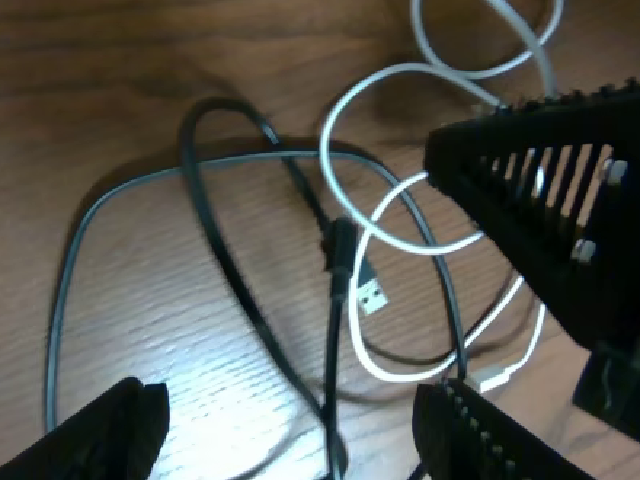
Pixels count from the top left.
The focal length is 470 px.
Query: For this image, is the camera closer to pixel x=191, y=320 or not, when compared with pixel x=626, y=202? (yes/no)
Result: no
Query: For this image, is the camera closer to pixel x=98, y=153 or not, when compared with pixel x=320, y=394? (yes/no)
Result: yes
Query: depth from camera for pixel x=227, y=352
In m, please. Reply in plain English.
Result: Maybe 0.201 meters.
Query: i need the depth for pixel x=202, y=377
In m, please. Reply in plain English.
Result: Depth: 0.198 meters.
